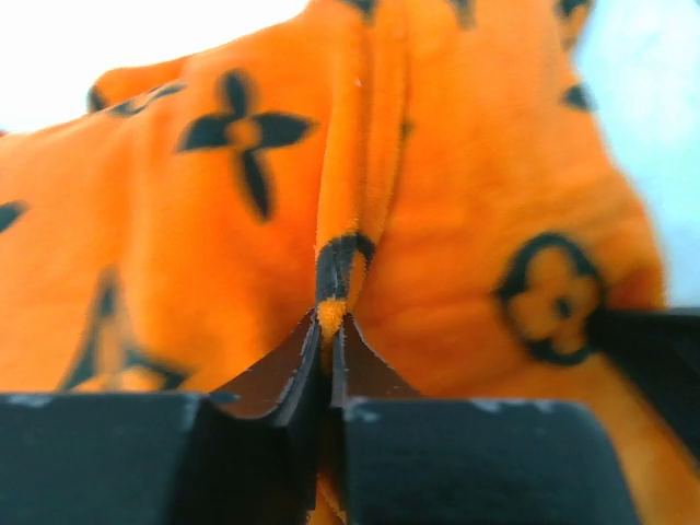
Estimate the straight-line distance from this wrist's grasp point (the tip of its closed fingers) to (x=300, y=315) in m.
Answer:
0.015

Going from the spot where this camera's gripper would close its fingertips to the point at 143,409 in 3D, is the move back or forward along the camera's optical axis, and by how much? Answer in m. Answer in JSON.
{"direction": "back", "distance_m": 0.117}

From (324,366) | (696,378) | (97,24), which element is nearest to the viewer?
(324,366)

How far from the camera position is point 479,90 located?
0.177 metres

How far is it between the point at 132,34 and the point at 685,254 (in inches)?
18.04

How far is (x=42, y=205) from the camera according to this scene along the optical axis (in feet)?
0.582

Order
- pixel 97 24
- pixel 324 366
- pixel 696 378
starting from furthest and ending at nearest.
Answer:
pixel 97 24, pixel 696 378, pixel 324 366

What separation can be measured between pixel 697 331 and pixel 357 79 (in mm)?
155

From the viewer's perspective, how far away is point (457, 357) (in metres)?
0.169

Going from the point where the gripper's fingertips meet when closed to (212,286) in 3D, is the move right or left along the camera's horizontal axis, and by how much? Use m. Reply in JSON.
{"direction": "left", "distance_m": 0.043}

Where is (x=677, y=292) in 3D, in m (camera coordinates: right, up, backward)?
(0.212, -0.016, -0.274)

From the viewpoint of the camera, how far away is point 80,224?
17.1 centimetres

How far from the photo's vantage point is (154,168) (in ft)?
0.544

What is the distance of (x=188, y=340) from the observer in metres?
0.148

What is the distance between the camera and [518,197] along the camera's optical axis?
172 millimetres

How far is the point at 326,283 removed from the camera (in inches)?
5.47

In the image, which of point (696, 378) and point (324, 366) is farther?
point (696, 378)

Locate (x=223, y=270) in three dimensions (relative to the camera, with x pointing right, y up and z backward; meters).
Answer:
(-0.044, -0.001, -0.154)

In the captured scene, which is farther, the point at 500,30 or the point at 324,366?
the point at 500,30

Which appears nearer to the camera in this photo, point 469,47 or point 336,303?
point 336,303

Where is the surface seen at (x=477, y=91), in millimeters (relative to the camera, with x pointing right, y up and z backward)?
(54, 73, -177)

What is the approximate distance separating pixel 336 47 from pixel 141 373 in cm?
14.3

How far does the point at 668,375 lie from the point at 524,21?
0.157m

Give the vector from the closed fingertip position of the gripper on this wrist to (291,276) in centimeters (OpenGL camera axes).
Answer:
(-1.6, 1.4, -0.9)

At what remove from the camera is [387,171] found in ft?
0.540

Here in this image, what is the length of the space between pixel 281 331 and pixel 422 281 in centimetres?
5.7

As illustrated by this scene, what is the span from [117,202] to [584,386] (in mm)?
205
